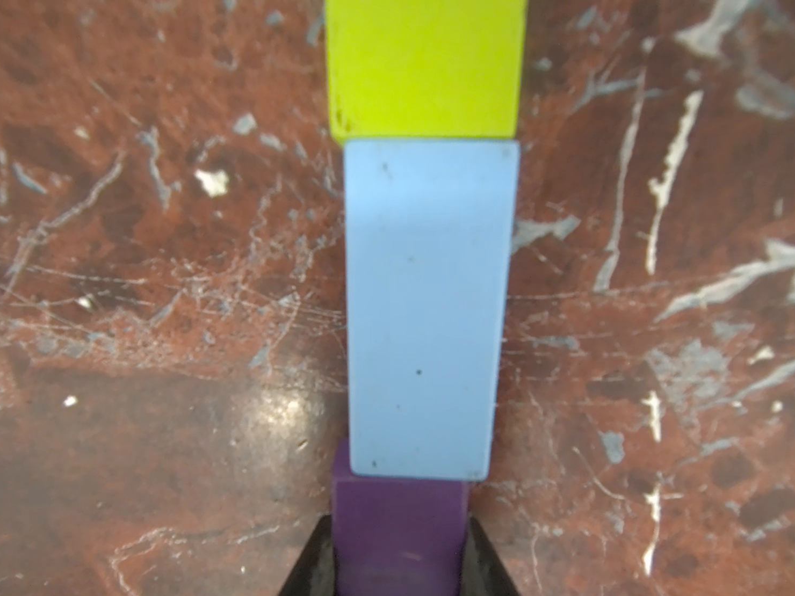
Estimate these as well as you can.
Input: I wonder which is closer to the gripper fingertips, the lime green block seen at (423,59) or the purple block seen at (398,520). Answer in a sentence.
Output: Go with the purple block.
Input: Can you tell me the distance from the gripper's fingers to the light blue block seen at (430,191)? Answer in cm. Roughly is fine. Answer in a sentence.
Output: That's about 8 cm.
